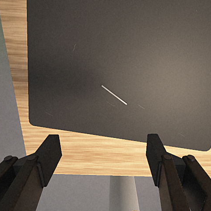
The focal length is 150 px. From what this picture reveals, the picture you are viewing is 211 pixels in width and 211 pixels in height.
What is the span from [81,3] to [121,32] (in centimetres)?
7.0

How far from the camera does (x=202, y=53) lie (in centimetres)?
23.1

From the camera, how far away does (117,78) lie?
0.830 feet

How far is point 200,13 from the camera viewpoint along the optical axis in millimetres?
214

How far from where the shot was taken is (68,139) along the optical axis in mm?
298

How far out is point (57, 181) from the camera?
1.564m

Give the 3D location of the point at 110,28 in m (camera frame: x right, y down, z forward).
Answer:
(0.009, -0.119, 0.229)

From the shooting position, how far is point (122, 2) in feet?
0.709

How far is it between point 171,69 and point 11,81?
133.2cm

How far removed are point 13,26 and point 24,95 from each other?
4.34 inches

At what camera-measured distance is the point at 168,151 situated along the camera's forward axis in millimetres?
295

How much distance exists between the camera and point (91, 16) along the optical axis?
0.738 feet

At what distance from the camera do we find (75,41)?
0.780 feet

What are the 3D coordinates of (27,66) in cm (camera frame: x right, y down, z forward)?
(-12.9, -6.6, 25.6)

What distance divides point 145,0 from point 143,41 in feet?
0.183

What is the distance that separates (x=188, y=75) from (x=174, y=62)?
3.3cm

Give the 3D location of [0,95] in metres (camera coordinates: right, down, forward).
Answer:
(-0.869, -0.082, 1.287)
